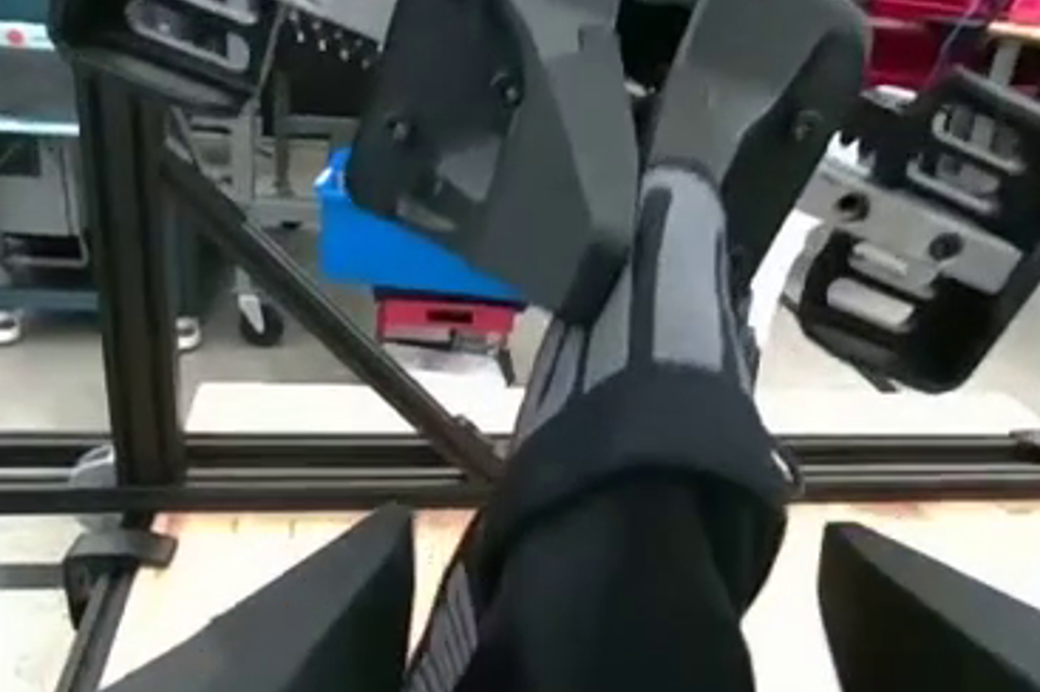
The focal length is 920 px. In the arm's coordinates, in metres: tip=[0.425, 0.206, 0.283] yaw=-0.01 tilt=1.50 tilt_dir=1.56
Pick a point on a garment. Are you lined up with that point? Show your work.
Garment: pixel (616, 588)
Going straight down, the gripper lands: below the image
Offset right in the image ≈ -0.004 m
Offset up in the image ≈ -0.022 m (measured in the arm's xy plane; from this camera angle, the point appears above the landing spot)
Image right, in the arm's axes = (cos(yaw), sin(yaw)) = (cos(-0.01), sin(-0.01)) = (1.000, -0.010)
Image up, in the arm's axes = (-sin(yaw), cos(yaw)) = (0.010, 1.000)
Move = offset right · image right + offset up · image up = -0.004 · (1.000, -0.010) + (-0.022) · (0.010, 1.000) = (-0.004, -0.022) m
Goal = tip + move = (0.425, 0.206) + (-0.004, -0.022) = (0.421, 0.184) m
Distance to move = √((-0.004)² + (-0.022)²) = 0.022 m
Lined up (within 0.02 m)? 0.022 ≥ 0.02, so no
